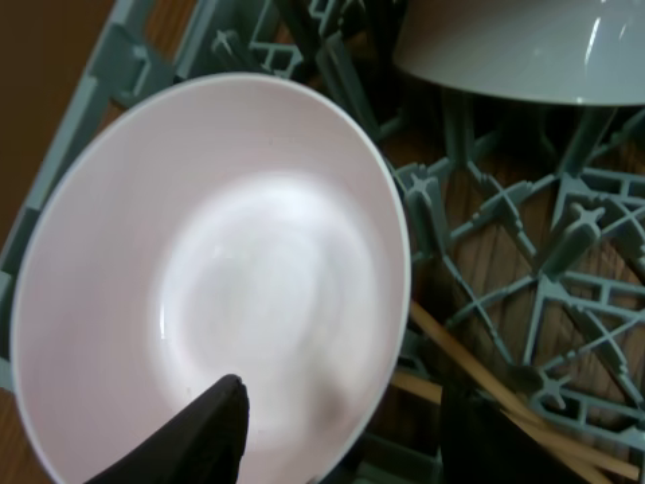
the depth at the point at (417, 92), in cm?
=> 22.8
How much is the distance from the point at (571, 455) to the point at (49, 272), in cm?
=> 17.8
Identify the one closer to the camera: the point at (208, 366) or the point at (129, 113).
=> point at (129, 113)
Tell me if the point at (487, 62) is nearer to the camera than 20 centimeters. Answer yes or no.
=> yes
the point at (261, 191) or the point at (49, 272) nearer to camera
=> point at (49, 272)
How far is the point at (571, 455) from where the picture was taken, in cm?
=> 14.0
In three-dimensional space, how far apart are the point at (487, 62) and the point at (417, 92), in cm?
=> 9.5
